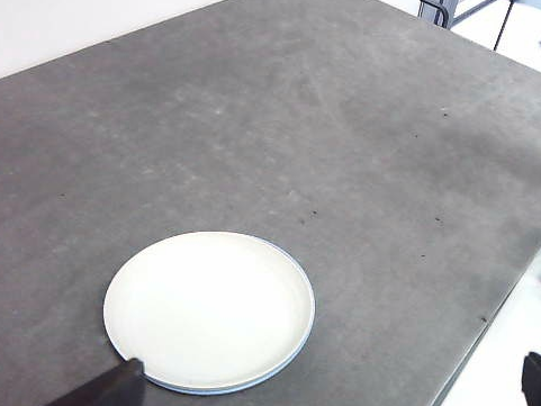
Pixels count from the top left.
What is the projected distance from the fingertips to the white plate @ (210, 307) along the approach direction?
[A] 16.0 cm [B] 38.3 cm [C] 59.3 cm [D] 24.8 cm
[B] 38.3 cm
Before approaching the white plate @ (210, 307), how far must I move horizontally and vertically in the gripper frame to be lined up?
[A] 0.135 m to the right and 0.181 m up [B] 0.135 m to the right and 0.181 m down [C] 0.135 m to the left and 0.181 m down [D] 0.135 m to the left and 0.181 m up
[C] 0.135 m to the left and 0.181 m down
